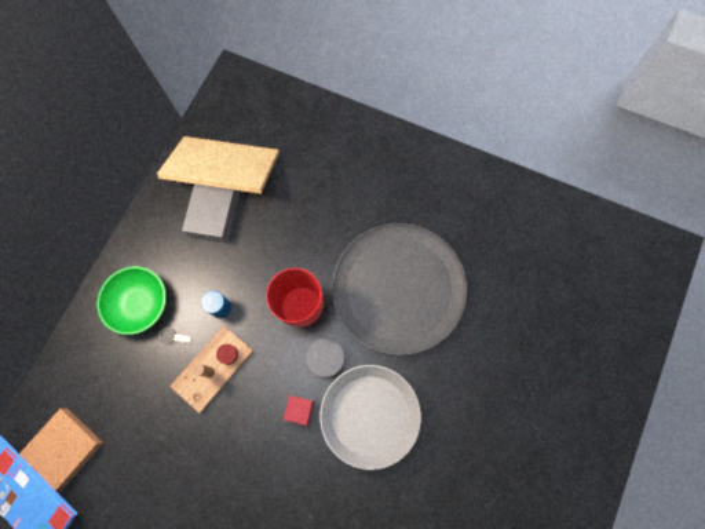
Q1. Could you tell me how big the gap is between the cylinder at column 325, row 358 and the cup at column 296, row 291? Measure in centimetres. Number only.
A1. 2.4

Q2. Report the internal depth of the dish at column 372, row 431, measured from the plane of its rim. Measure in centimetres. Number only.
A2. 2.5

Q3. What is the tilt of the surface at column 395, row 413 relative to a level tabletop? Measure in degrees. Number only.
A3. 0

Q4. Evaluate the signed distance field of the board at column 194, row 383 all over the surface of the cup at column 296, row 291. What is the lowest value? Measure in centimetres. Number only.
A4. 6.5

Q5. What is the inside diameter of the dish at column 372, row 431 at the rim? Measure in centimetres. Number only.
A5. 13.4

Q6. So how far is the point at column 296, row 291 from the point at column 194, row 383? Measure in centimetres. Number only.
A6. 19.9

